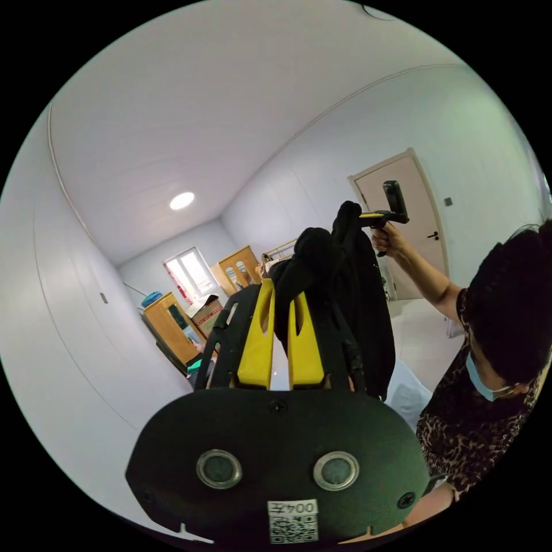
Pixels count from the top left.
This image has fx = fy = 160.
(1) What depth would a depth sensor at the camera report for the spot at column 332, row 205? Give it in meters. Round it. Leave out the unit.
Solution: 2.4
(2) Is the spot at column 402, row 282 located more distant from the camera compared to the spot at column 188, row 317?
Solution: no
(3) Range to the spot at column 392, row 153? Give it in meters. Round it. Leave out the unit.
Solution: 1.4
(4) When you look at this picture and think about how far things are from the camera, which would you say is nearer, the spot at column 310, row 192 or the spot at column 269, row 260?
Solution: spot at column 310, row 192
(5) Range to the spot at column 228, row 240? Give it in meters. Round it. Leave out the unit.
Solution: 4.3
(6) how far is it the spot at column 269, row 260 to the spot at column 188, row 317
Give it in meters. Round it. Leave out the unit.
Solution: 2.1
